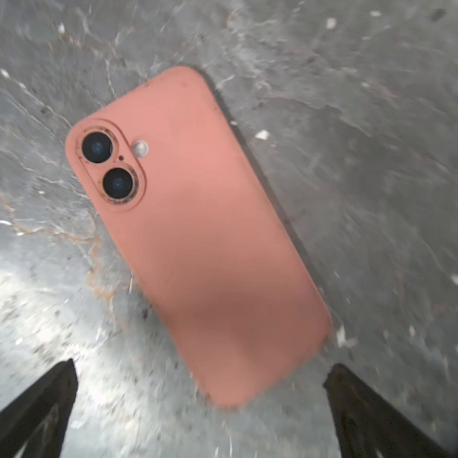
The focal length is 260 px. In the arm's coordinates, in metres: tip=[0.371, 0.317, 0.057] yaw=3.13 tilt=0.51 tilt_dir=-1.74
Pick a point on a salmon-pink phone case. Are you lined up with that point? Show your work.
Salmon-pink phone case: at (196, 235)
Spot straight below the gripper: (193, 338)
Gap right in the picture ≈ 0.001 m
Gap up in the picture ≈ 0.048 m
Picture right, in the arm's axes = (cos(yaw), sin(yaw)) = (cos(3.13), sin(3.13)) = (-1.000, 0.012)
Picture up, in the arm's axes = (-sin(yaw), cos(yaw)) = (-0.012, -1.000)
Move = gap right · picture right + gap up · picture up = 0.001 · (-1.000, 0.012) + 0.048 · (-0.012, -1.000) = (-0.002, -0.048) m
New position = tip + move = (0.371, 0.317) + (-0.002, -0.048) = (0.369, 0.269) m
Length of the move = √((-0.002)² + (-0.048)²) = 0.048 m
Lined up (within 0.02 m)? 0.048 ≥ 0.02, so no
